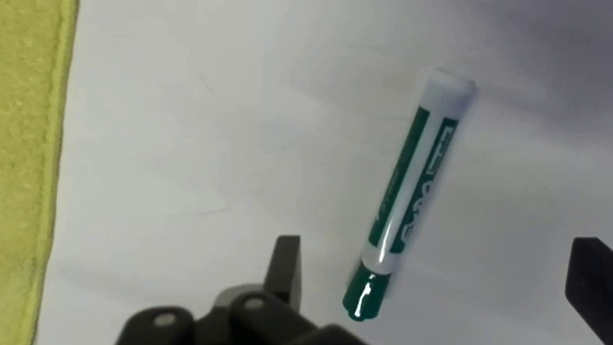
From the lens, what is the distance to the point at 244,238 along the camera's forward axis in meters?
0.248

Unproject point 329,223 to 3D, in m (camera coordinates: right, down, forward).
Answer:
(0.011, 0.024, 0.241)

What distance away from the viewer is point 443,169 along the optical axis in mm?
228

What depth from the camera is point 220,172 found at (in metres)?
0.237

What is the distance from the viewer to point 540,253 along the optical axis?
23.7cm

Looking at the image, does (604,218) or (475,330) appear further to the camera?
(475,330)

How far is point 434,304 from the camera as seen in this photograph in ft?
0.823

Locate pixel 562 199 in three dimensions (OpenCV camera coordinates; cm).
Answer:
(12.0, 1.3, 22.7)

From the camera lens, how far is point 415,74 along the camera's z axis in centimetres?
21.6

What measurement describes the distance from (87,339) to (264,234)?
4.58 inches

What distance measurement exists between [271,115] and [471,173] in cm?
9.5

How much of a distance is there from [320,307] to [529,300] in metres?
0.107

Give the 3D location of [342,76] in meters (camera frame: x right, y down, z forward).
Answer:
(0.016, -0.042, 0.219)

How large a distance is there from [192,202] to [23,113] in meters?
0.082

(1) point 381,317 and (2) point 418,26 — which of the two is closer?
(2) point 418,26

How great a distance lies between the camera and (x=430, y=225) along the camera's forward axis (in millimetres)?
237

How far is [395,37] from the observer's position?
0.212 meters

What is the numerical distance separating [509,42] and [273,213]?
0.131 m

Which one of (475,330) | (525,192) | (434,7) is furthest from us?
(475,330)

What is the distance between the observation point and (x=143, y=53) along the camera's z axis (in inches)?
8.77

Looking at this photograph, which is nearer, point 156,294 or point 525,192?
point 525,192

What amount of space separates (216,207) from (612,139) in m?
0.185

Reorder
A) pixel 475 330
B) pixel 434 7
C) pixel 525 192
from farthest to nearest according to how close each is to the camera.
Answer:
pixel 475 330 > pixel 525 192 > pixel 434 7
